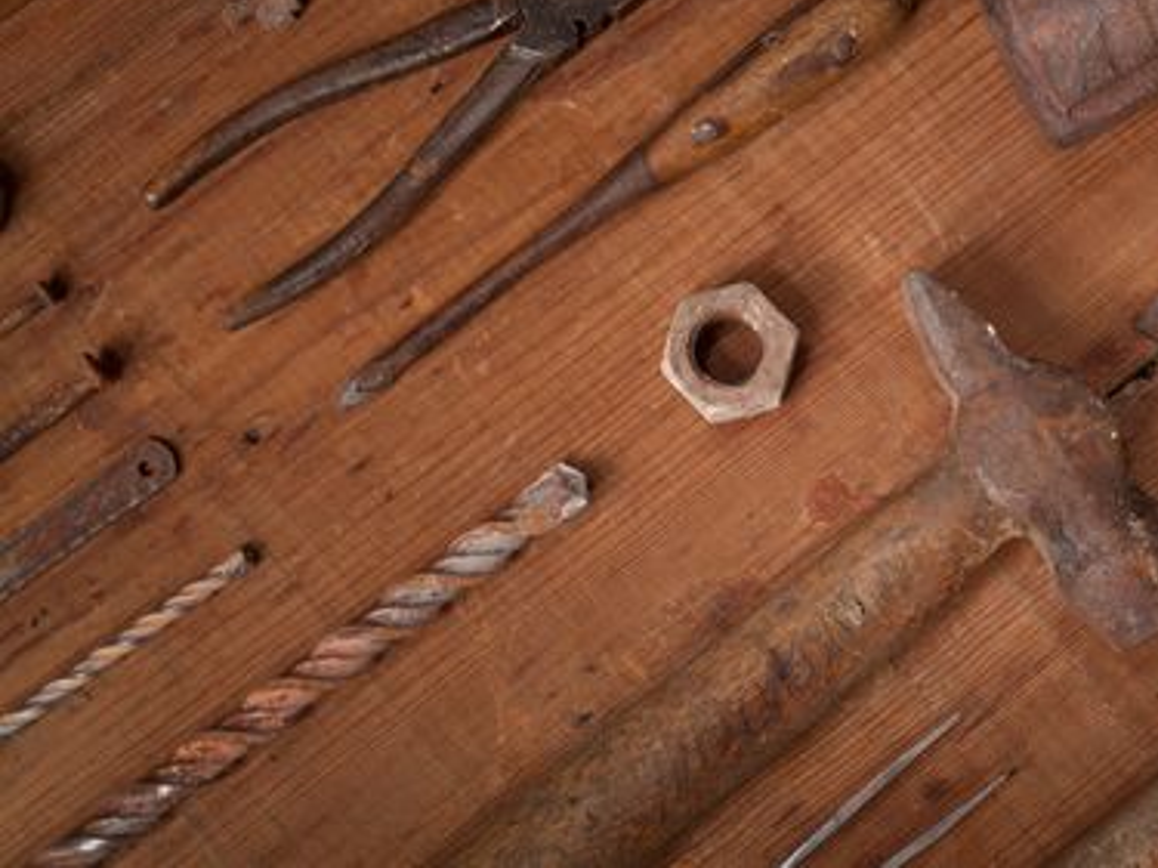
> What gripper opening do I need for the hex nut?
1.4 inches.
